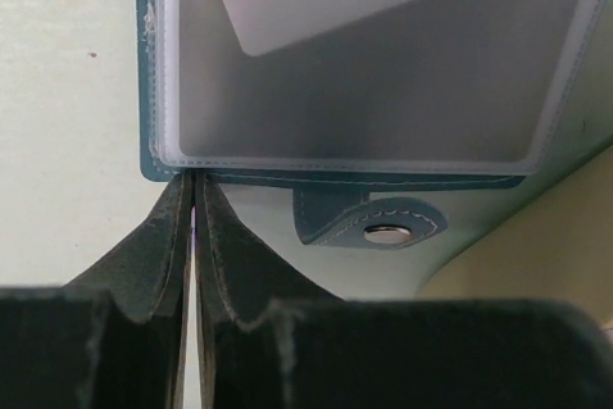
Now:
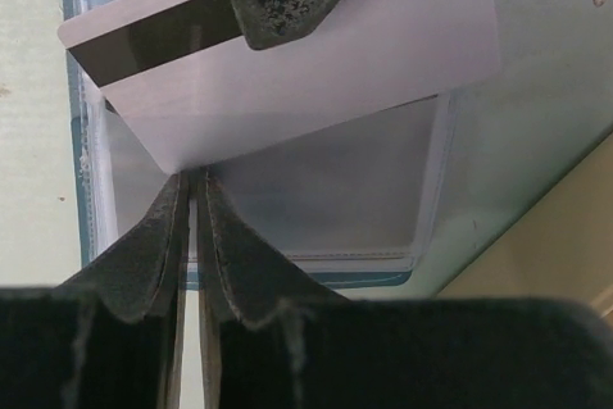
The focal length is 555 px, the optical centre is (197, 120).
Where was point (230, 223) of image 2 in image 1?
on the gripper
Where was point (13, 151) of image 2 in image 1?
out of view
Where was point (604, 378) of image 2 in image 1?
on the gripper
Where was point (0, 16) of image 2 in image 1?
out of view
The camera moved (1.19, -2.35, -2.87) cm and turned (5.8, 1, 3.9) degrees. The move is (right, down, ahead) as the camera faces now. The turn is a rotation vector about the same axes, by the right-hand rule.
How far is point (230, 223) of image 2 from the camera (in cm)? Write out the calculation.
Match in image 1: it moves with the camera, so can't triangulate
Depth ≈ 10.5 cm
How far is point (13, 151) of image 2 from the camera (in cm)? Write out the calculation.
Match in image 1: out of view, so can't triangulate
Depth ≈ 15.5 cm
